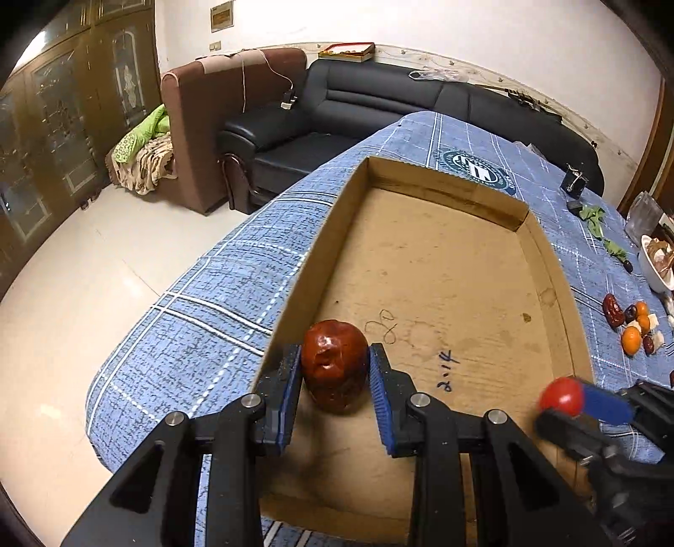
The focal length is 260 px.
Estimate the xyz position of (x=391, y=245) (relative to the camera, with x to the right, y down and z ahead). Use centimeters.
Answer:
(4.7, -3.1, 21.3)

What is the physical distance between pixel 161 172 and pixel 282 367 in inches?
65.69

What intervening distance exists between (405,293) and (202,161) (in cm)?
142.3

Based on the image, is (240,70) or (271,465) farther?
(240,70)

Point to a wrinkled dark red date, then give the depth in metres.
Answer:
(334, 370), 0.105 metres

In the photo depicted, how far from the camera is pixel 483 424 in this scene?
6.3 centimetres

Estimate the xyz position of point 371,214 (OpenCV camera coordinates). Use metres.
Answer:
(0.034, -0.065, 0.240)

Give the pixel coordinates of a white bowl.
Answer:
(654, 264)

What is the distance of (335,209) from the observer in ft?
0.611

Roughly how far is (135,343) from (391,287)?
0.191 metres

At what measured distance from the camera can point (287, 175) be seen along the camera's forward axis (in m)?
1.072

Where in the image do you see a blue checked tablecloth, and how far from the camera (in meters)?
(219,319), 0.157 meters

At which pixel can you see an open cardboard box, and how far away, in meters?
[442,194], 0.260 meters

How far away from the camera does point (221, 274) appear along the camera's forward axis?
18.0cm

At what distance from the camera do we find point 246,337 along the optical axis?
0.504ft

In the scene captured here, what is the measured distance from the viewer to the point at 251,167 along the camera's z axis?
115.4 cm

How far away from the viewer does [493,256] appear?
0.218 meters

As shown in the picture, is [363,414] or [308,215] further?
[308,215]

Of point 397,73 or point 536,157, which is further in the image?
point 397,73

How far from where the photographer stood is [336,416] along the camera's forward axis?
125 mm

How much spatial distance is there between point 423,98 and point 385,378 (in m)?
1.417
